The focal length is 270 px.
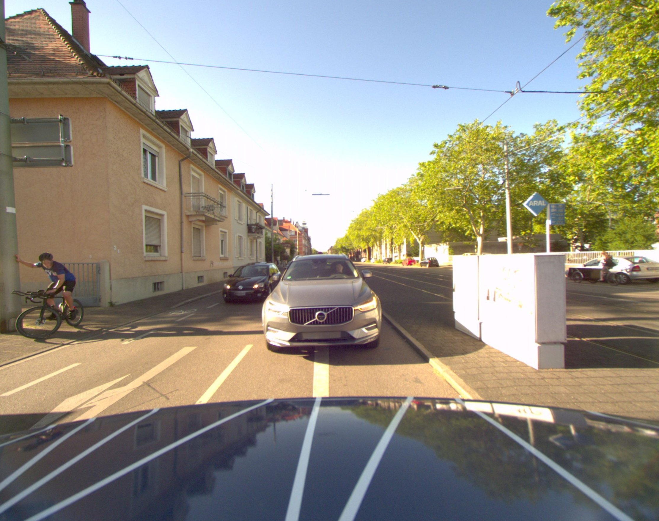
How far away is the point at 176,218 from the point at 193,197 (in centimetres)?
151

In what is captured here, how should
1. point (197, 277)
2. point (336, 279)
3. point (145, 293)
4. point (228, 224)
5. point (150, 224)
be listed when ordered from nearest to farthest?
point (336, 279) < point (145, 293) < point (150, 224) < point (197, 277) < point (228, 224)

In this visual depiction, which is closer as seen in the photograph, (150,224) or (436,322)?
(436,322)

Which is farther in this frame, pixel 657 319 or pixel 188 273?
pixel 188 273

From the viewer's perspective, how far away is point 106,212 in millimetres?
8902

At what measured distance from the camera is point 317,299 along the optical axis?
4.27 m

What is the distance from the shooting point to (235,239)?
2242 centimetres

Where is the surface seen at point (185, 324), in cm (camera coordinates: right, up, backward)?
(-400, -176, -728)

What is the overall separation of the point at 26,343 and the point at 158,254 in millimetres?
7337

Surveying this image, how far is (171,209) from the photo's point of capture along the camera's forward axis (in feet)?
42.1

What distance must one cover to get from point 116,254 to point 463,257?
1529 inches

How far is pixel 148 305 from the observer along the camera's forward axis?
9.83m

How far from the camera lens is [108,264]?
8.93 m

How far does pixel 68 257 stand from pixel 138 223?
96.9 inches

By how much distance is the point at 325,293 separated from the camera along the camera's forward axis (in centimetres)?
461

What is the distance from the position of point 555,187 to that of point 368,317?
29505mm

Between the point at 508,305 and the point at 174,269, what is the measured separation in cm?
1374

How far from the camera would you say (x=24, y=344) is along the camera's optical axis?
5211 mm

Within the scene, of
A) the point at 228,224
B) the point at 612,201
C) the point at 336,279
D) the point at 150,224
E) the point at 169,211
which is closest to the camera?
the point at 336,279

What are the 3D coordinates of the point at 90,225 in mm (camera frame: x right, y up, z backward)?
(-8180, 1193, -8869)

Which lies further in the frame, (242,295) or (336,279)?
(242,295)

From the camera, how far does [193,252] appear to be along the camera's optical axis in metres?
15.5

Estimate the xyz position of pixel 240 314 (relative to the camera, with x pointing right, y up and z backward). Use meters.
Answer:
(-2.90, -1.73, -8.51)
